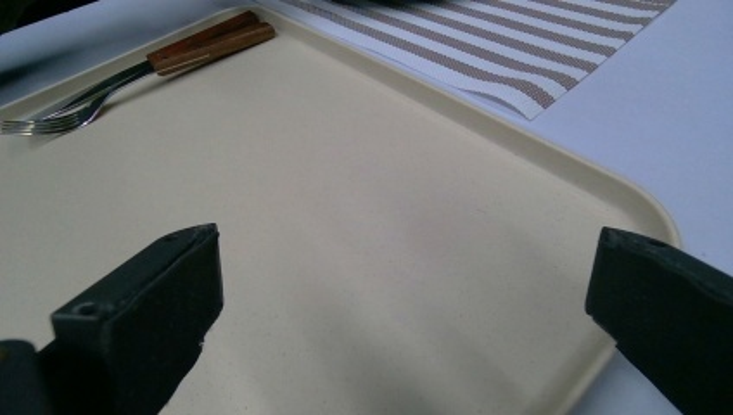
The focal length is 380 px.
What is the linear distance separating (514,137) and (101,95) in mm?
299

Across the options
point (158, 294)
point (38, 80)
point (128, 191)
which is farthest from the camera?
point (38, 80)

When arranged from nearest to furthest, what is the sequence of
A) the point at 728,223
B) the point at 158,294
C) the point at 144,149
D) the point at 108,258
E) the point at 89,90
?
the point at 158,294 → the point at 728,223 → the point at 108,258 → the point at 144,149 → the point at 89,90

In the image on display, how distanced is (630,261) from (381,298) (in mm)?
93

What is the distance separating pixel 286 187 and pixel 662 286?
0.540 feet

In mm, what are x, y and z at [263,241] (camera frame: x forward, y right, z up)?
(180, -49, -16)

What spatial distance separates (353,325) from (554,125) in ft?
0.497

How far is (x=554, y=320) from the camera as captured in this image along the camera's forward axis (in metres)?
0.136

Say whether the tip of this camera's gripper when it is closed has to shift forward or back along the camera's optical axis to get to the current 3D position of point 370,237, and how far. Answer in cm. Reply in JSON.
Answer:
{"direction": "forward", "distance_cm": 5.9}

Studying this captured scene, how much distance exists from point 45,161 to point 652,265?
0.324m

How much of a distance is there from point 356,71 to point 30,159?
230 millimetres

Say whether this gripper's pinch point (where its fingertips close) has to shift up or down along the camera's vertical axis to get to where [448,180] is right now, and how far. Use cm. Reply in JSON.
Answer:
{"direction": "up", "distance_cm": 2.0}

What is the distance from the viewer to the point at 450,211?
174 millimetres

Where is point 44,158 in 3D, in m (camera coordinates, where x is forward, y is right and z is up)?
(0.252, -0.217, 0.033)

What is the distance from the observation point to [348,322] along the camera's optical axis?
0.149 metres

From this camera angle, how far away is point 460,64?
0.252 meters

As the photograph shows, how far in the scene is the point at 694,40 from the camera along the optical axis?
0.234m

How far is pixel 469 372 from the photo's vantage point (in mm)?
130

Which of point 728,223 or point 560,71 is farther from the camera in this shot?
point 560,71

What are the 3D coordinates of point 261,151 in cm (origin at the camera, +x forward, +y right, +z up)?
(22.2, -6.1, 3.3)

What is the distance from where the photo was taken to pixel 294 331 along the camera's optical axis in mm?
150

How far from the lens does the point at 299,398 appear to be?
13.3cm

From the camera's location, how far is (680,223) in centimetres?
15.6

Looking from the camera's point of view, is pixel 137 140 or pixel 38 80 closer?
pixel 137 140

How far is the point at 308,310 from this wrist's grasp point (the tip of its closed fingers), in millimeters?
64

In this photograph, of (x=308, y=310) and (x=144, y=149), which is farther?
(x=144, y=149)

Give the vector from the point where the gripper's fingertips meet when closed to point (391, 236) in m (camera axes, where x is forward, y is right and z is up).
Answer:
(0.058, 0.003, -0.006)
